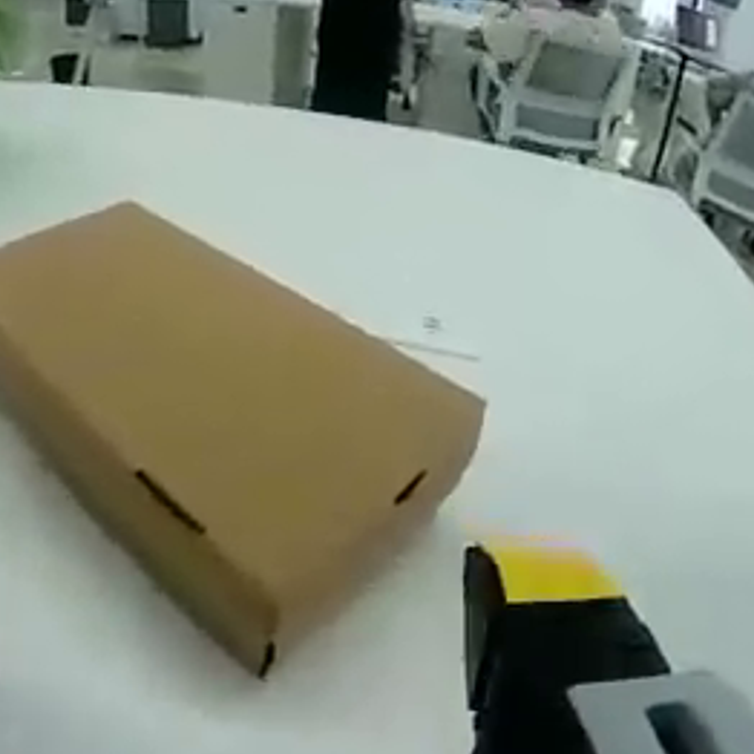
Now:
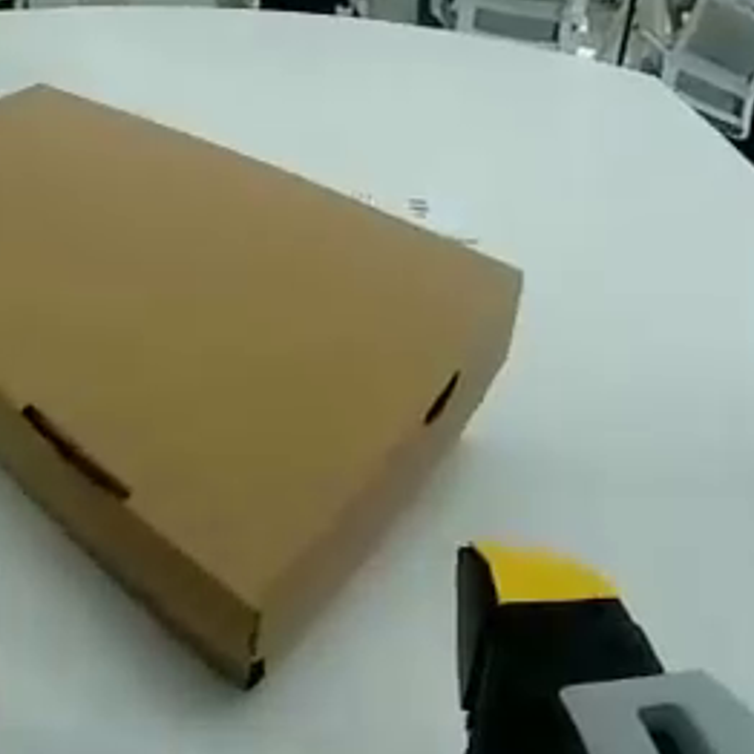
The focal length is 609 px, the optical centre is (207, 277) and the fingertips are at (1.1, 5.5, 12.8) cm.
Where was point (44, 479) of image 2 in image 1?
[106, 488]
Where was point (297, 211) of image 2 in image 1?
[316, 338]
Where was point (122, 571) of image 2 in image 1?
[156, 568]
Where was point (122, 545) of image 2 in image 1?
[158, 543]
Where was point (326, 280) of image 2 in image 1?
[339, 400]
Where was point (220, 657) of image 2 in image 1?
[239, 647]
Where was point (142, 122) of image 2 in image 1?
[205, 247]
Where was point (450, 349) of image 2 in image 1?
[420, 453]
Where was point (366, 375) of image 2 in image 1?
[355, 461]
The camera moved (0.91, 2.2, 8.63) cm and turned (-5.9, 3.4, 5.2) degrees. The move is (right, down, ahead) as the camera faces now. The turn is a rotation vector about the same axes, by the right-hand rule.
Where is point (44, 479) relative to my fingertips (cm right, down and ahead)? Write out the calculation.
Same point in image 1: (106, 488)
Lens distortion: too large to triangulate
Depth by eye ≈ 17.5 cm
Right of the camera ≈ -5.0 cm
Down from the camera ≈ 6.2 cm
From the fingertips = (right, down, depth) − fingertips = (-5.0, 6.2, 17.5) − (1.1, 5.5, 12.8) = (-6.1, 0.7, 4.7) cm
Between the fingers? no
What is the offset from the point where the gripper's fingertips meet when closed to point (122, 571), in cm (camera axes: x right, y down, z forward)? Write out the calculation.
Same point in image 1: (156, 568)
Lens distortion: too large to triangulate
Depth by eye ≈ 17.5 cm
Right of the camera ≈ -2.7 cm
Down from the camera ≈ 9.3 cm
From the fingertips = (right, down, depth) − fingertips = (-2.7, 9.3, 17.5) − (1.1, 5.5, 12.8) = (-3.8, 3.8, 4.7) cm
Between the fingers? no
